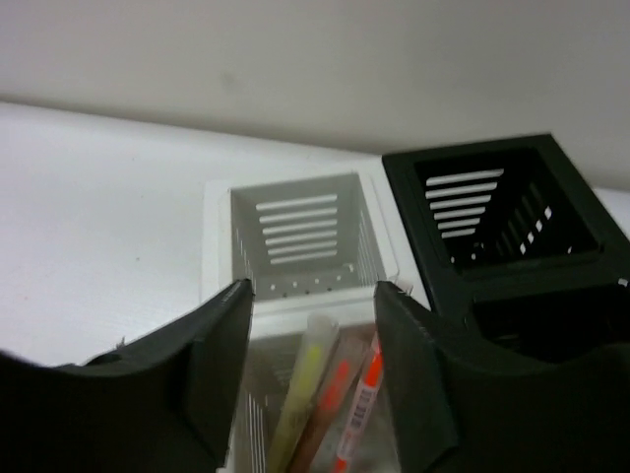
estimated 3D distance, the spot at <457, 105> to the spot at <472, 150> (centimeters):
14.5
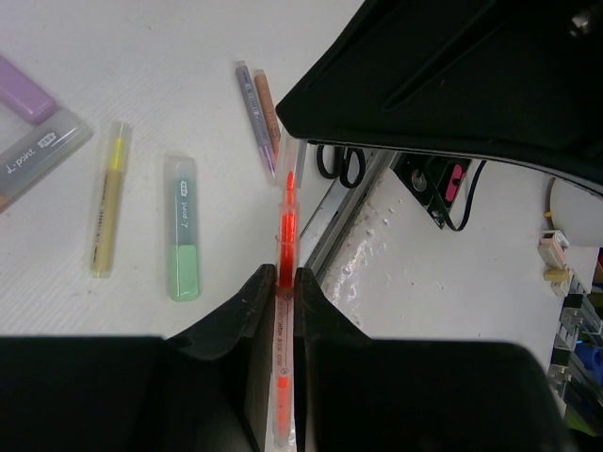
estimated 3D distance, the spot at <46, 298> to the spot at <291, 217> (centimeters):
21.2
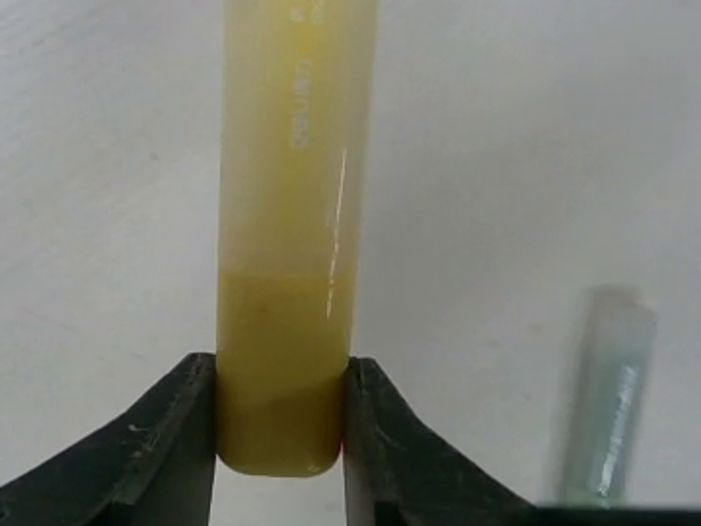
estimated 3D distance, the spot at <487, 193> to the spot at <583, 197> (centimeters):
3.7
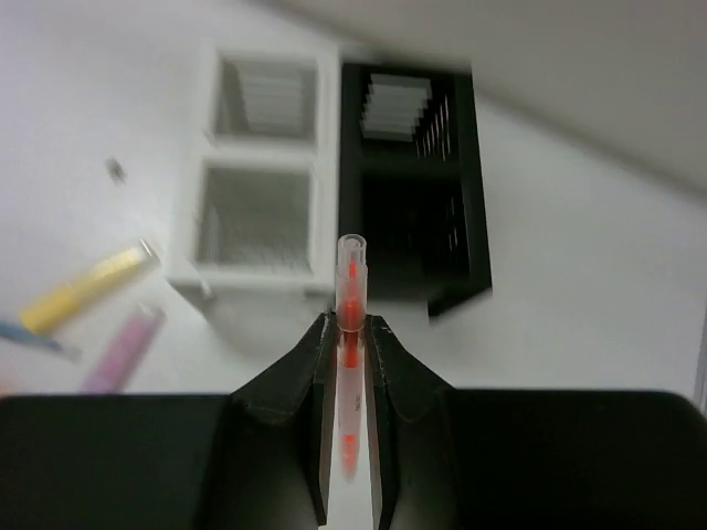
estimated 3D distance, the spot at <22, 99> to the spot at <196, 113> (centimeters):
25.6
